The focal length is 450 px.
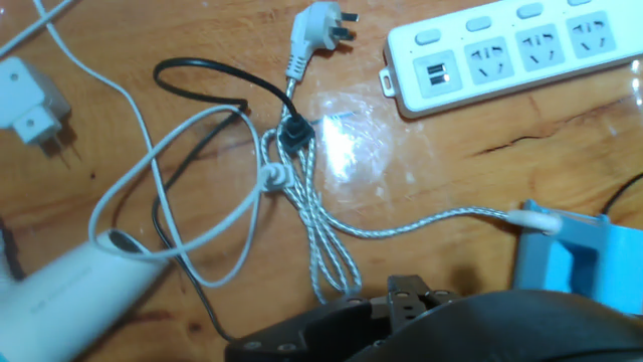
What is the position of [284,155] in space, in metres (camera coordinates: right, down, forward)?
(-0.036, -0.023, 0.375)

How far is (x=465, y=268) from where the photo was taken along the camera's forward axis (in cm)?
38.3

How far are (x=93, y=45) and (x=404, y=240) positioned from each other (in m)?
0.32

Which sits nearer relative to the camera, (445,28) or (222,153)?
(445,28)

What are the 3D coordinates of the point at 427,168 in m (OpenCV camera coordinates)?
(0.085, -0.012, 0.389)

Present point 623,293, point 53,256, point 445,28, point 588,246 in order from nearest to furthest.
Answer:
point 623,293 → point 588,246 → point 445,28 → point 53,256

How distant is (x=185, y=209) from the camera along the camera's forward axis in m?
0.39

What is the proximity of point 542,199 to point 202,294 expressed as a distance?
297 millimetres

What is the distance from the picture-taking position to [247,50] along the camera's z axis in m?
0.40

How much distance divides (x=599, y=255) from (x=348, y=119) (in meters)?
0.21

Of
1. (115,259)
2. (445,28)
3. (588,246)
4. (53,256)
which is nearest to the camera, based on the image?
(588,246)

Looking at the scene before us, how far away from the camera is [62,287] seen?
0.33 m

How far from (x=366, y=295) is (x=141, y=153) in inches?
8.96

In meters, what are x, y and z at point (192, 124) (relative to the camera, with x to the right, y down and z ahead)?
(-0.117, -0.051, 0.395)

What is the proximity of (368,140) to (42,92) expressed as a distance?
10.36 inches

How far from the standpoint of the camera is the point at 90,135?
1.294 ft

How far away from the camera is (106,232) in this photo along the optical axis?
34.7cm

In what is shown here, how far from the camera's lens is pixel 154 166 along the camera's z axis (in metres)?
0.39

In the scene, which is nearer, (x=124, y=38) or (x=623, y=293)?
(x=623, y=293)

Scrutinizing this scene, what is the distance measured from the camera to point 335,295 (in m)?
0.38

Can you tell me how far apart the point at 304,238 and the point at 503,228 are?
16.8cm

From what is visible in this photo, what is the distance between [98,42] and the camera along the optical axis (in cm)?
40.0

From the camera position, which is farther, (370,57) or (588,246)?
(370,57)
